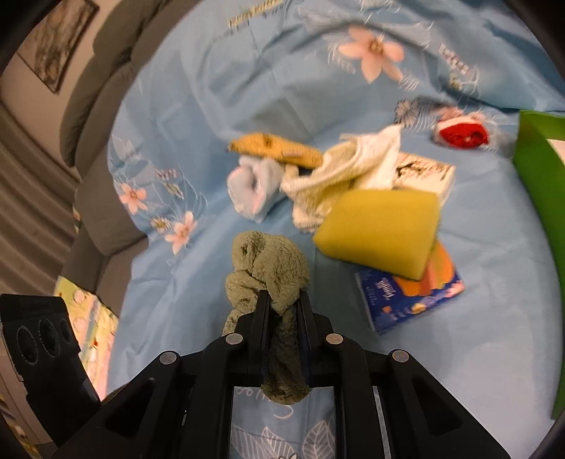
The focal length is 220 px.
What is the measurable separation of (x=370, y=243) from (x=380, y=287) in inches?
1.30

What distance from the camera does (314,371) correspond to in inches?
2.58

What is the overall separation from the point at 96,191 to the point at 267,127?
653 millimetres

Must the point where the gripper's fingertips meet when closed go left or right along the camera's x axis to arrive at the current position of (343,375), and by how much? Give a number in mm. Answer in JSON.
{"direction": "right", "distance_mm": 19}

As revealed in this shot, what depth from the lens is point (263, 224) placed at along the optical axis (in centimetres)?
30.6

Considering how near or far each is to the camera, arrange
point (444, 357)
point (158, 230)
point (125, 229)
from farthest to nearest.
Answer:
point (125, 229)
point (158, 230)
point (444, 357)

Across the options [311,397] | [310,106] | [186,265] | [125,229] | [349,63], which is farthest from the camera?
[125,229]

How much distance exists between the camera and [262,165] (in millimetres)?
245

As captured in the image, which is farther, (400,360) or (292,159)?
(292,159)

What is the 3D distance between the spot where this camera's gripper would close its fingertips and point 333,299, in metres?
0.075

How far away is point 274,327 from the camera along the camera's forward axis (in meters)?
0.105

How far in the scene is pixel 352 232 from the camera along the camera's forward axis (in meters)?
0.156

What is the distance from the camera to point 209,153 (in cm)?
36.0

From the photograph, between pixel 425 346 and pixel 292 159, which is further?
pixel 292 159

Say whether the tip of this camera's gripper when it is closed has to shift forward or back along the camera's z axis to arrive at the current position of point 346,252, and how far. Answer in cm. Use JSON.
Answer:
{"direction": "forward", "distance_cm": 3.3}

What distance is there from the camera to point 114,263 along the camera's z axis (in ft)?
2.229

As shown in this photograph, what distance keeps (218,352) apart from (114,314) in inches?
24.14

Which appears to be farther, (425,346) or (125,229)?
(125,229)

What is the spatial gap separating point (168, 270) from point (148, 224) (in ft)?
0.548

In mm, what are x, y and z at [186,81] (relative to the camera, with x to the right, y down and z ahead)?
(-162, -274, 274)

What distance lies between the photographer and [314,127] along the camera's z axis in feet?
0.982

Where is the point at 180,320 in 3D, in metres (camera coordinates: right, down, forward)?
(-0.152, 0.121, 0.291)

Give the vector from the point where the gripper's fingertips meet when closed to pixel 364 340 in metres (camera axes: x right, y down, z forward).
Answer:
(0.066, 0.043, 0.022)

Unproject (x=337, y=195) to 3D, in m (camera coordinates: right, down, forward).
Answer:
(0.052, -0.042, 0.193)

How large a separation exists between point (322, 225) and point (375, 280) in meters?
0.065

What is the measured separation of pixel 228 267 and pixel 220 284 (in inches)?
1.04

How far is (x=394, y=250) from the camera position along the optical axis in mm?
129
